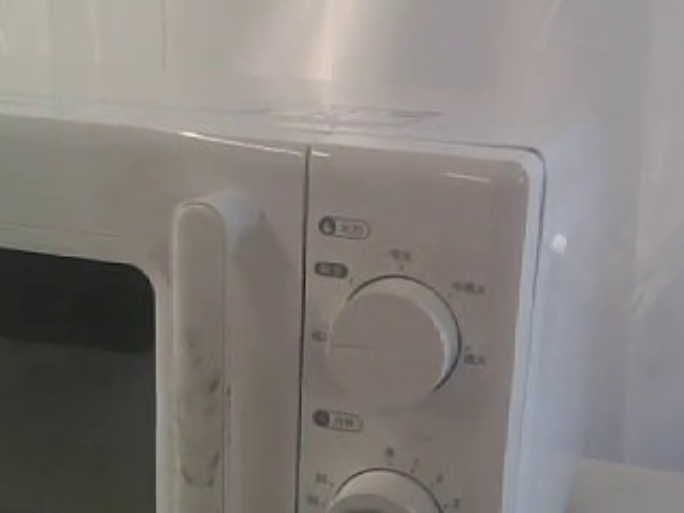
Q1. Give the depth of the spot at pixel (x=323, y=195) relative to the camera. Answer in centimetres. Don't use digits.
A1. Thirty-eight centimetres

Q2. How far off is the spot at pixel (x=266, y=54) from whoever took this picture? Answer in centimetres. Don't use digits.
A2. Eighty-seven centimetres

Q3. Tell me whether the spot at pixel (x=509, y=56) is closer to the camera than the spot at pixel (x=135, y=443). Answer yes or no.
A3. No

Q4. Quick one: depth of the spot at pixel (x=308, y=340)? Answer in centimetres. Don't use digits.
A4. Thirty-nine centimetres

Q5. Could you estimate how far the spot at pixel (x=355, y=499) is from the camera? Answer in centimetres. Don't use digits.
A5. Thirty-nine centimetres

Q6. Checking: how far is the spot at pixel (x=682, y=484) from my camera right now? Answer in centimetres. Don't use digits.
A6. Seventy-two centimetres

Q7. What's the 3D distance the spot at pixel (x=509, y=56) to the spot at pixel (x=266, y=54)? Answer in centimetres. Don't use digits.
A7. Twenty centimetres

